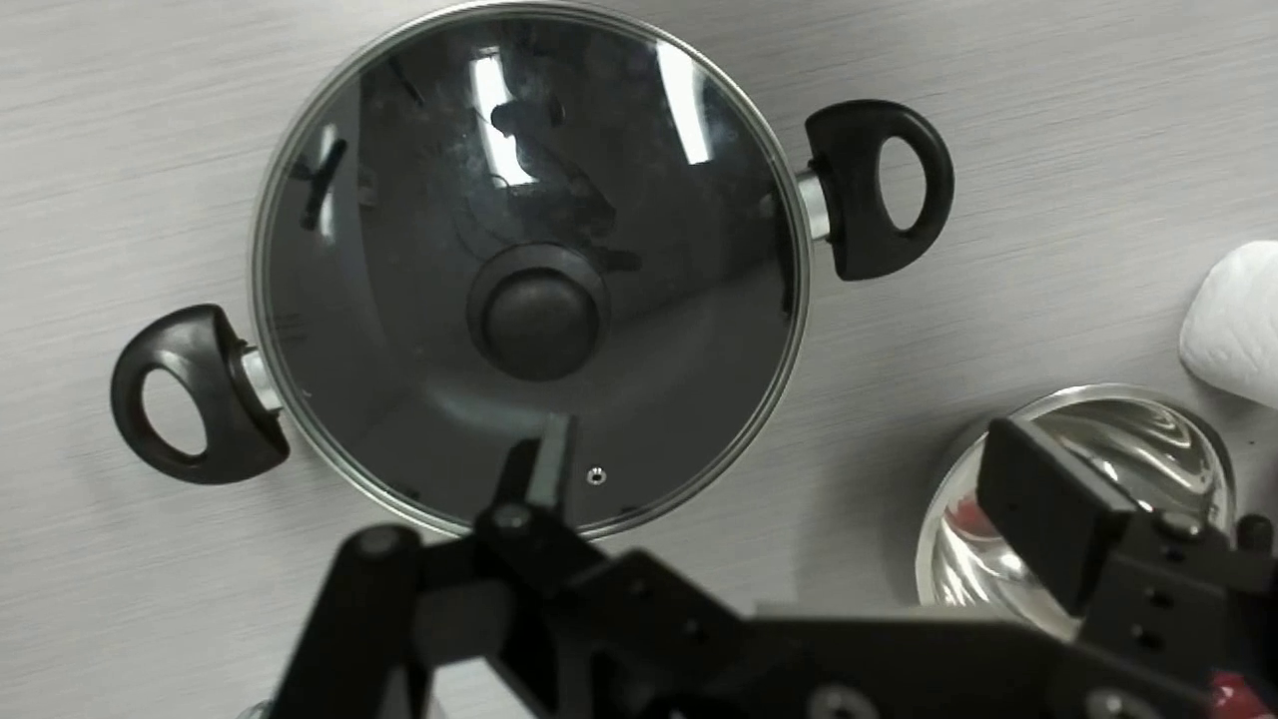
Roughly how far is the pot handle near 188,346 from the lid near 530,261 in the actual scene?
~15.9 cm
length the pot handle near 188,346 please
~7.8 cm
